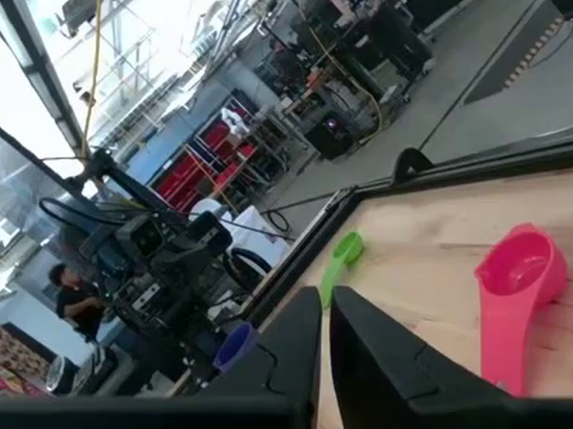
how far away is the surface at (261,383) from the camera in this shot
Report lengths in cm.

6 centimetres or so.

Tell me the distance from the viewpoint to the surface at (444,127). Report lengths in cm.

The camera is 365 centimetres from the surface at (444,127).

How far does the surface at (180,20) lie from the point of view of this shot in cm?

The camera is 441 centimetres from the surface at (180,20).

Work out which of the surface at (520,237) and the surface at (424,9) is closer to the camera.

The surface at (520,237) is the nearer one.

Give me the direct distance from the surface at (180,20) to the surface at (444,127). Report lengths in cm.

It comes to 266 centimetres.

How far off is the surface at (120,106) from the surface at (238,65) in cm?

Looks like 124 centimetres.

